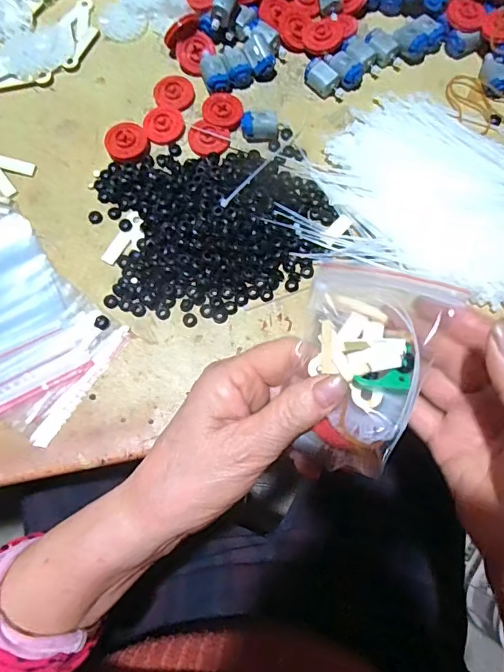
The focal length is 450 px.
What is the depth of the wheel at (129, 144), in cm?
35.2
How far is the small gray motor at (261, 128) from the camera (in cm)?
35.2
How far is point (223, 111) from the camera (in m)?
0.358
